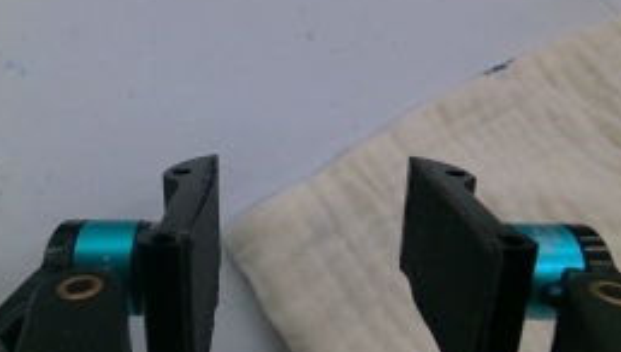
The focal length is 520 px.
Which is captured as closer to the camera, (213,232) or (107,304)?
(107,304)

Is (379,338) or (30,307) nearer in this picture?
(30,307)

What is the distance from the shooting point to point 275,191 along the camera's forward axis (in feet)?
0.50

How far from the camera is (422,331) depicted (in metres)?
0.14

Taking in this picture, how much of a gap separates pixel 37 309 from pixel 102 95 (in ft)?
0.34

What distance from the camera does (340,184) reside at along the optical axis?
160 mm

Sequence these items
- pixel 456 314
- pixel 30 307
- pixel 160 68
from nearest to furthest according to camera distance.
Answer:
pixel 30 307 → pixel 456 314 → pixel 160 68

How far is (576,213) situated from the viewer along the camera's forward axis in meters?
0.18

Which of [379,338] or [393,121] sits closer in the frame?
[379,338]

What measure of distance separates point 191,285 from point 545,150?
15.6 centimetres

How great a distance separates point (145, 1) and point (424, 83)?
10.2 cm

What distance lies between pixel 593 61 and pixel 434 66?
7.6 centimetres

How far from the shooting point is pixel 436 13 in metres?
0.21

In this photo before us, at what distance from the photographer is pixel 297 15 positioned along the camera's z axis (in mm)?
190

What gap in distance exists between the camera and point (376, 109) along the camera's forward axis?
0.586ft

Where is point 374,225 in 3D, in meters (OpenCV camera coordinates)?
(0.018, 0.014, 0.156)

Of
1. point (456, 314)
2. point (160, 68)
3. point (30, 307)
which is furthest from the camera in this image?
point (160, 68)

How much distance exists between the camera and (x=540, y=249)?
81 mm

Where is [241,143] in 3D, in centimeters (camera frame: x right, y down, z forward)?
(-2.1, -1.0, 15.6)

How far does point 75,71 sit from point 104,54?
0.036 ft

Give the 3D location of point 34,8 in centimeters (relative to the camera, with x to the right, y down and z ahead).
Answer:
(-8.8, -5.3, 15.9)

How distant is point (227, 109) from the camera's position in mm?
161
